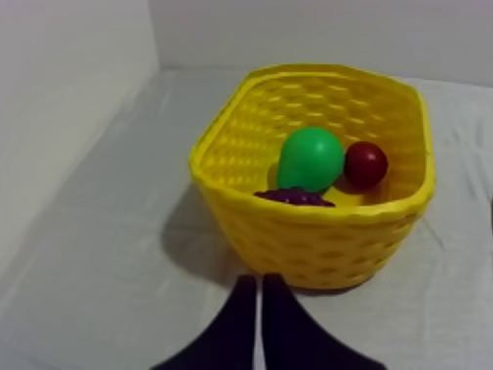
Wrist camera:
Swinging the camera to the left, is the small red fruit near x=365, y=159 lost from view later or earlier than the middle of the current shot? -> Earlier
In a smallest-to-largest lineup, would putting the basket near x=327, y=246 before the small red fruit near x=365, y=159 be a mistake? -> Yes
